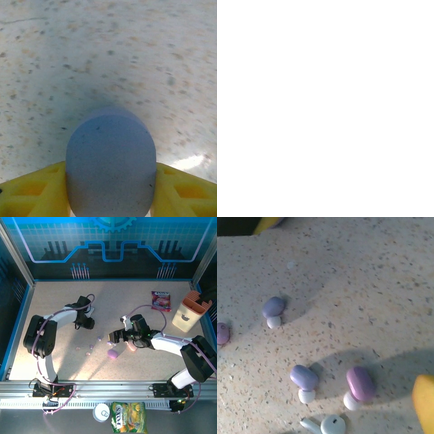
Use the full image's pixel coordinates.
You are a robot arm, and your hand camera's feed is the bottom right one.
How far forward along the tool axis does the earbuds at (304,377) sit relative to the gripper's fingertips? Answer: 2.3 inches in the pointing direction.
